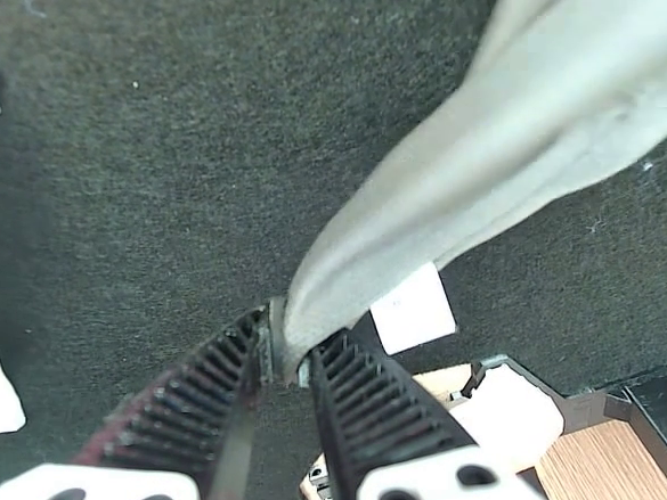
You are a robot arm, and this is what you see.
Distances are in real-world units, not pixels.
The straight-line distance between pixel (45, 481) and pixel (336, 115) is 123 millimetres.
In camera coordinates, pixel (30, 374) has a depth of 206 millimetres.
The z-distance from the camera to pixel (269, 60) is 150 millimetres.
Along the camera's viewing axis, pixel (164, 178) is 167 millimetres out.
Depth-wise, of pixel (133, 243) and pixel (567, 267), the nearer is pixel (133, 243).
